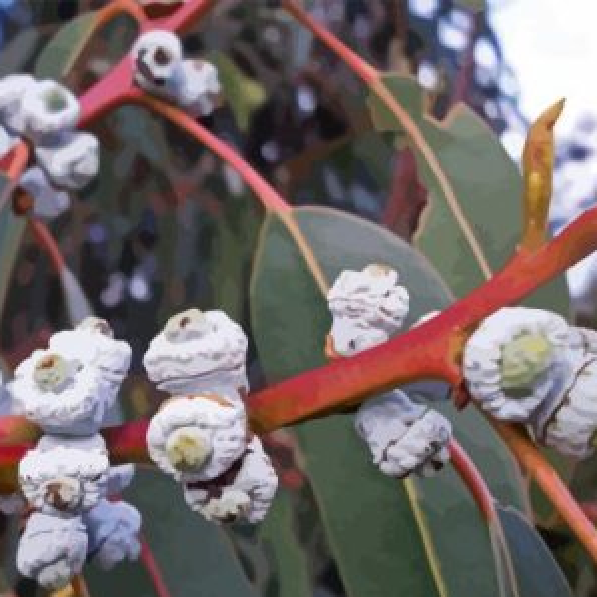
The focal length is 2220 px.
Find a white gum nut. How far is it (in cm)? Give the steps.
Position in the image: (520, 358)
Endpoints: (486, 410), (546, 312)
Size in the image = sqrt((546 - 486)^2 + (410 - 312)^2) = 115 px
True size: about 1.7 cm
Distance = focal length * true size / size in the image = 2220 * 1.7 / 115 = 32.8 cm
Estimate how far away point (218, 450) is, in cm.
35.4
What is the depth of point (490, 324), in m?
0.341
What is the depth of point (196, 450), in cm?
35.1
